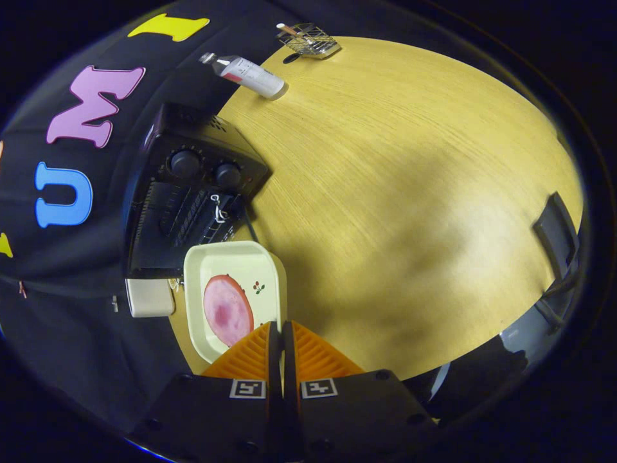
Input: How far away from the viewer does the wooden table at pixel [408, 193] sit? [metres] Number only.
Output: 0.203
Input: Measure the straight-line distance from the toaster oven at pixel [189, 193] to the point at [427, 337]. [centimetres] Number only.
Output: 36.1
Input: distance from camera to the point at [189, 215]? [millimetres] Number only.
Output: 291
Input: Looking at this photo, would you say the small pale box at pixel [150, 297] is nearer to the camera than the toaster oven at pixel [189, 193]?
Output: No.
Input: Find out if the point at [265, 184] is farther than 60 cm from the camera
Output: No.
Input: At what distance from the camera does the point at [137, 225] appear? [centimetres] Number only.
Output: 23.6
